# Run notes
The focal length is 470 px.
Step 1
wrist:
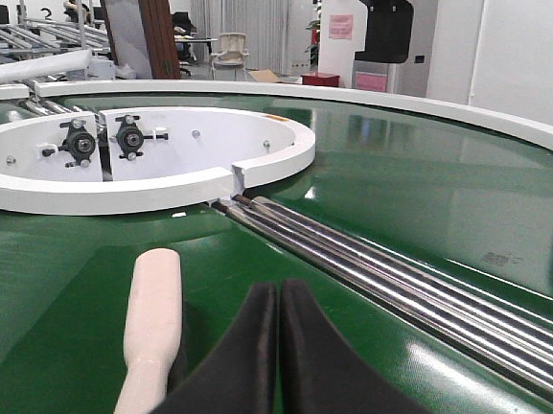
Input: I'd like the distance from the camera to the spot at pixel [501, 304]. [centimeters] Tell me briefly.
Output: About 45.3 centimetres from the camera.
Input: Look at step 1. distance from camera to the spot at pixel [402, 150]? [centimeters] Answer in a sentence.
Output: I'd say 99.3 centimetres.
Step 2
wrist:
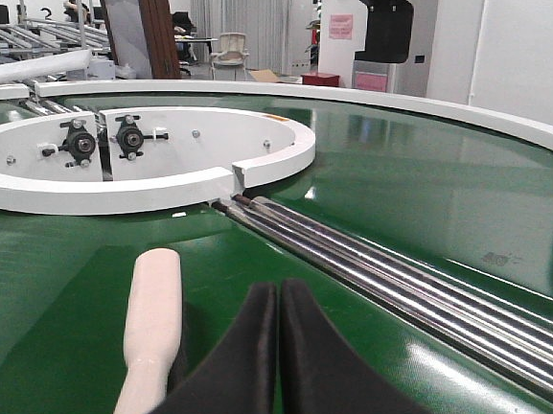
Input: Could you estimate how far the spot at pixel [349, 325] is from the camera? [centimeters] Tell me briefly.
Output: Somewhere near 41.6 centimetres.
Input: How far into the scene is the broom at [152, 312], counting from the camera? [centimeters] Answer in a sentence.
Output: It's about 32.8 centimetres away.
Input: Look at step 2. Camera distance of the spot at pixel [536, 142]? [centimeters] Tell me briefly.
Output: About 104.8 centimetres from the camera.
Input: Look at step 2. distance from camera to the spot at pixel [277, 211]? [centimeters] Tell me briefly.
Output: Depth: 66.2 centimetres.
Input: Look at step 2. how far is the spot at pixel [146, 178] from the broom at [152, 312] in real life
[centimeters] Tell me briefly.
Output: Estimated: 87.5 centimetres.
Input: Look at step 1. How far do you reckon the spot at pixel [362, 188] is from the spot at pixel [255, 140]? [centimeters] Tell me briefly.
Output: About 40.8 centimetres.
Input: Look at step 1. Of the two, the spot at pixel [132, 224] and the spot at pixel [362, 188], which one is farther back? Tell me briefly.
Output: Farther: the spot at pixel [362, 188]
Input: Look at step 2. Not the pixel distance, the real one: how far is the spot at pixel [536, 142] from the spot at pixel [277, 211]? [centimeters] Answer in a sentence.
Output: I get 70.3 centimetres.
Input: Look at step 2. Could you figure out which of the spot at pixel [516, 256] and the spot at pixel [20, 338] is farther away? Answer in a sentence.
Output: The spot at pixel [516, 256], it's more distant.
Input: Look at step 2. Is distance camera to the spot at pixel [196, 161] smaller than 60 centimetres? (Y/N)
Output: N
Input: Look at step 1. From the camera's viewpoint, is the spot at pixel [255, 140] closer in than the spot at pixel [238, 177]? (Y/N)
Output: N
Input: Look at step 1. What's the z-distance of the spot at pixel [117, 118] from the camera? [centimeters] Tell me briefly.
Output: 109.1 centimetres.
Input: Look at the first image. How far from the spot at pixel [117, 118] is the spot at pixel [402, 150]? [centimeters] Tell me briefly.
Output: 64.4 centimetres
